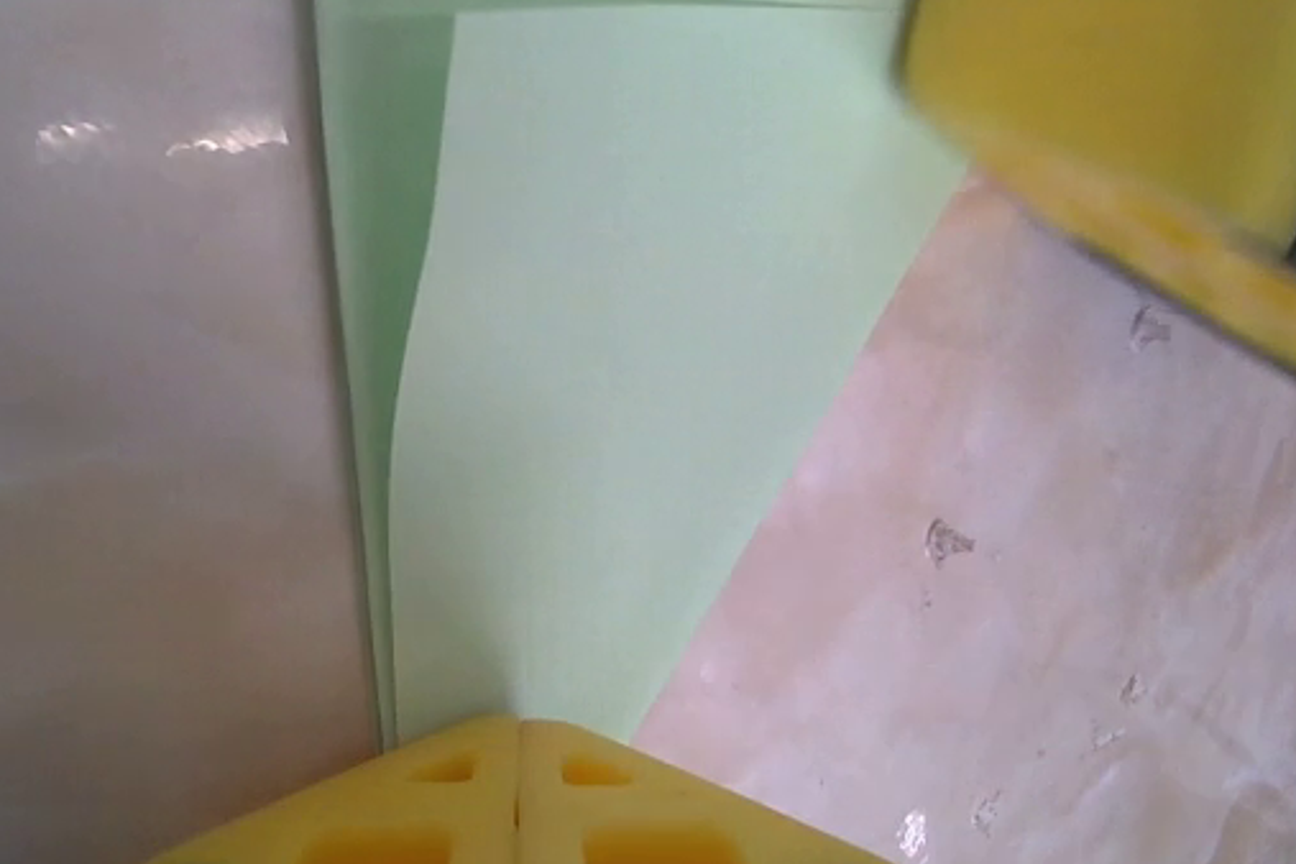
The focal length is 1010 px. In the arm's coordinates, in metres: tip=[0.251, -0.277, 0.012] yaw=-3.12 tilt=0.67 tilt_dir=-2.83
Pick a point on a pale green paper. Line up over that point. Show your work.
Pale green paper: pixel (688, 198)
Going straight down, the gripper lands at: (504, 759)
Error right in the image ≈ 0.020 m
Error up in the image ≈ 0.052 m
Image right, in the arm's axes = (cos(yaw), sin(yaw)) = (cos(-3.12), sin(-3.12)) = (-1.000, -0.022)
Image up, in the arm's axes = (-sin(yaw), cos(yaw)) = (0.022, -1.000)
Move = error right * image right + error up * image up = 0.020 * (-1.000, -0.022) + 0.052 * (0.022, -1.000) = (-0.019, -0.052) m
New position = tip + move = (0.251, -0.277) + (-0.019, -0.052) = (0.232, -0.329) m
Length of the move = sqrt((-0.019)^2 + (-0.052)^2) = 0.055 m
Already lined up (within 0.02 m)? 0.055 >= 0.02, so no
